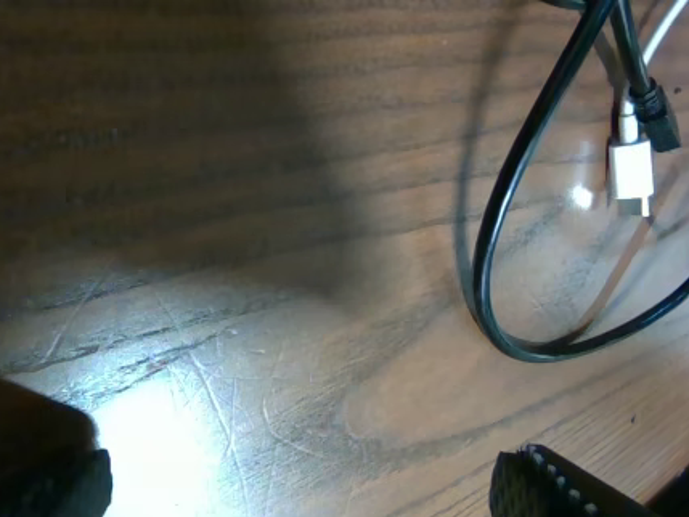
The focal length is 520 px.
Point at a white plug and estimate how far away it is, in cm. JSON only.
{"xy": [630, 161], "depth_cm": 15.3}
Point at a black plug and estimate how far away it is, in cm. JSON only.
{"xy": [656, 114], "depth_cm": 14.6}
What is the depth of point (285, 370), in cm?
11.5
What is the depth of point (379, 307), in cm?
12.5
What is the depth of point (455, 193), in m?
0.13
